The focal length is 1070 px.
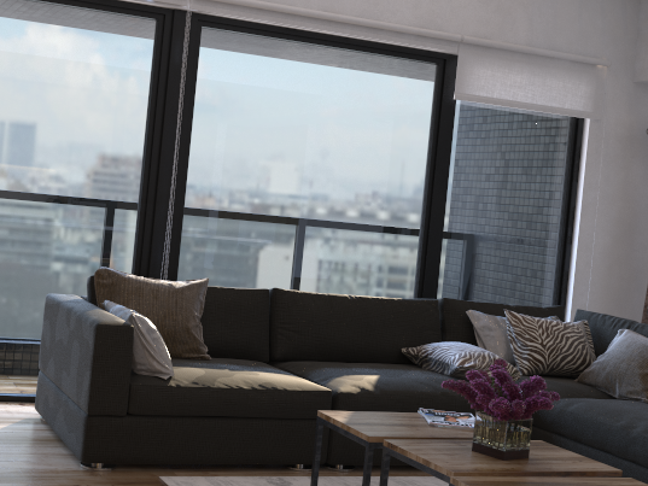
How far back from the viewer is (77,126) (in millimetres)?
5274

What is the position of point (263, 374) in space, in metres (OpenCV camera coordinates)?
(-0.26, 0.56, 4.57)

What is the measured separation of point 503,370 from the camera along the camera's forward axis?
358cm

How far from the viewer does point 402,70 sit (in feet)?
19.9

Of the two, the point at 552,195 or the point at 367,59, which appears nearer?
the point at 367,59

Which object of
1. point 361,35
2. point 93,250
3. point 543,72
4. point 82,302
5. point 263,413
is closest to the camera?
point 263,413

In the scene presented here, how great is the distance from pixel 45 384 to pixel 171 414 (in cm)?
85

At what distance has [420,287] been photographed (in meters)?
6.20

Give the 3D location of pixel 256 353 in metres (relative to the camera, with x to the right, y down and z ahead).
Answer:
(-0.32, 0.53, 5.11)

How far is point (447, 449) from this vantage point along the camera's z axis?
11.8 feet

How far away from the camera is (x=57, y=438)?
4575 mm

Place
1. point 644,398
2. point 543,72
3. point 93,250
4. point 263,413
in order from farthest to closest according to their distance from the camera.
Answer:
point 543,72, point 93,250, point 644,398, point 263,413

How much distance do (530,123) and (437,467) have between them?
3.53m

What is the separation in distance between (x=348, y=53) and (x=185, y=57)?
39.1 inches

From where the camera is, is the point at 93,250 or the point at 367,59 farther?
the point at 367,59

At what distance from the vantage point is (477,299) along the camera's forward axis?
6.39 meters

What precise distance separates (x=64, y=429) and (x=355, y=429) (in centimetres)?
135

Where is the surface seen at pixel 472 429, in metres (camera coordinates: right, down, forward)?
(0.53, 0.67, 3.97)

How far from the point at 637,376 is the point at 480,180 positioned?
168cm

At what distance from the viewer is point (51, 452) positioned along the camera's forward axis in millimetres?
4320

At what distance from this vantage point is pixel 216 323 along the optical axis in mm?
5038

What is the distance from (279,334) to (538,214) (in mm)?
2110

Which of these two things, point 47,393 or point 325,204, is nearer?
point 47,393
